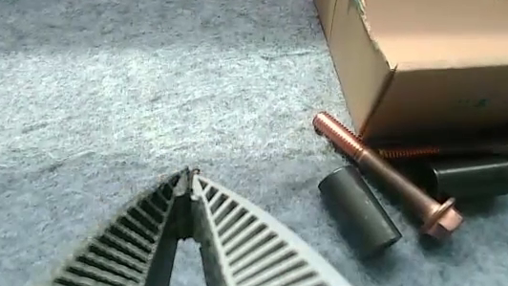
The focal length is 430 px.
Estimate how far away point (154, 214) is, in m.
0.11
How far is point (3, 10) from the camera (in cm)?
26.6
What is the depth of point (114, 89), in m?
0.23
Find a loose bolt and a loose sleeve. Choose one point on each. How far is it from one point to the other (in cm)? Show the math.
Loose bolt: at (385, 177), depth ≈ 18.5 cm
Loose sleeve: at (360, 210), depth ≈ 17.0 cm
Gap across the image ≈ 1.9 cm
Depth gap = 18.5 - 17.0 = 1.5 cm
Straight-line distance = sqrt(gap across the image^2 + depth gap^2) = sqrt(1.9^2 + 1.5^2) = 2.4 cm
